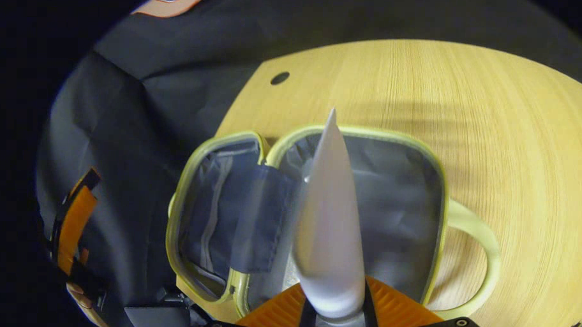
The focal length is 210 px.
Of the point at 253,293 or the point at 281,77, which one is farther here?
the point at 281,77

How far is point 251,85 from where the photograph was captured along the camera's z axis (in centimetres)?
55.1

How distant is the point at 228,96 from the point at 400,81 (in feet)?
2.183

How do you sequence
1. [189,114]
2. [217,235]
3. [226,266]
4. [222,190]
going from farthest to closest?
[189,114] → [222,190] → [217,235] → [226,266]

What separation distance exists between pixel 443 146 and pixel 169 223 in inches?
18.71

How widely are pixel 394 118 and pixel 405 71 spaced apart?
13.4 cm

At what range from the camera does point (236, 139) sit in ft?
1.138

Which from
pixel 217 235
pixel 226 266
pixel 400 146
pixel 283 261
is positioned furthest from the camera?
pixel 217 235

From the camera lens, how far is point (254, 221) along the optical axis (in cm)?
23.1

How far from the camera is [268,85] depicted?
19.59 inches

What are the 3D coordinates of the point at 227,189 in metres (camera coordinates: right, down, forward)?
(-0.109, 0.047, 0.336)

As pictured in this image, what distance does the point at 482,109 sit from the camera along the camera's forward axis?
0.678 feet

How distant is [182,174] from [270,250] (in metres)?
0.256

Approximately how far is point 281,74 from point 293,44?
0.345 ft

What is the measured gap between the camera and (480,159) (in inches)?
7.36

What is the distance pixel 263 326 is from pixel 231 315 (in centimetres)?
29.1

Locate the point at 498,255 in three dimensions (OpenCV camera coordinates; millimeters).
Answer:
(206, 100, 104)

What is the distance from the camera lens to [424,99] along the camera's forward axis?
26.7 cm

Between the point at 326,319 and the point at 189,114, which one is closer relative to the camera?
the point at 326,319

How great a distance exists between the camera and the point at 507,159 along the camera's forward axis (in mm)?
163

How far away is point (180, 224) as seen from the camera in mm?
340

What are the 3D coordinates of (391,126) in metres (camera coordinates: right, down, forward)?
(0.147, -0.068, 0.278)

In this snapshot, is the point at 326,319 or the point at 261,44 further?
the point at 261,44
